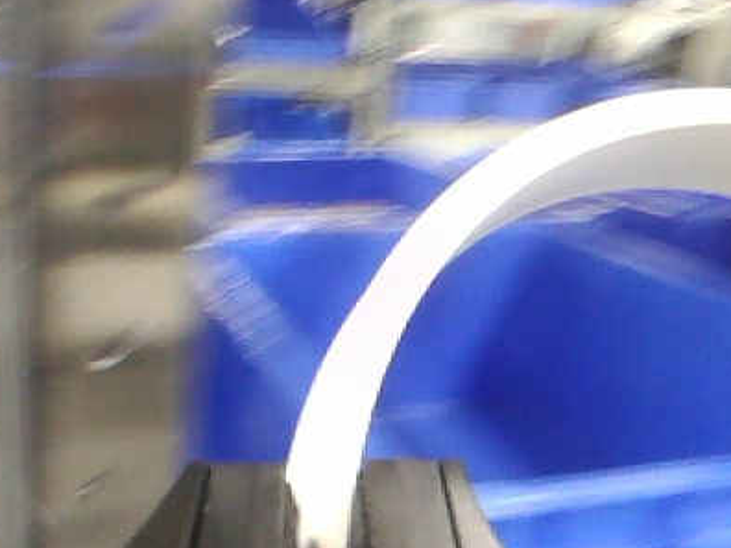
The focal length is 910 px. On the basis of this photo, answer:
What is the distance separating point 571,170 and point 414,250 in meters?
0.031

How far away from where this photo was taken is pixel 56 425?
0.303 m

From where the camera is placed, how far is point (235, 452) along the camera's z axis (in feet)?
1.414

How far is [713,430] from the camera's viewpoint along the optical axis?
1.964ft

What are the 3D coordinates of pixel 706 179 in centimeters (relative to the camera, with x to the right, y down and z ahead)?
(5.9, -1.6, 16.3)

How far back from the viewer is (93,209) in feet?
0.914

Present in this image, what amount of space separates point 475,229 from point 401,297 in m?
0.017

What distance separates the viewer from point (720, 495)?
34.0cm

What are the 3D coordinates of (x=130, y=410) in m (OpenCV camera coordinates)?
(-0.081, 0.047, 0.310)

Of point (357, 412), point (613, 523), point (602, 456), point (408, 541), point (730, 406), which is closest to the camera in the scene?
point (408, 541)

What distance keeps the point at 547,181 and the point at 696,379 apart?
0.508 metres

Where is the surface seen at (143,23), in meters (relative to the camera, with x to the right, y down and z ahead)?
(-0.064, -0.072, 0.258)

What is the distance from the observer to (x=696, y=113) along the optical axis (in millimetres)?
154

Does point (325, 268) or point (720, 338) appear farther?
point (325, 268)

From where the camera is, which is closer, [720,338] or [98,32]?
[98,32]

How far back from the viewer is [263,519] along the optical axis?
9.6 centimetres

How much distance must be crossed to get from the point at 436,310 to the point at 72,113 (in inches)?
19.91

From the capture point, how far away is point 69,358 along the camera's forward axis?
0.964 ft

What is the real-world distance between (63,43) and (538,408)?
550 millimetres

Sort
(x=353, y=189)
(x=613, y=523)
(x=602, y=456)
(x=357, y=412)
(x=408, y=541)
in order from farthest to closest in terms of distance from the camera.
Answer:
(x=353, y=189) > (x=602, y=456) > (x=613, y=523) > (x=357, y=412) > (x=408, y=541)

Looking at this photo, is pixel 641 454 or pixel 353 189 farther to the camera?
pixel 353 189

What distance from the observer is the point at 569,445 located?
0.693 metres
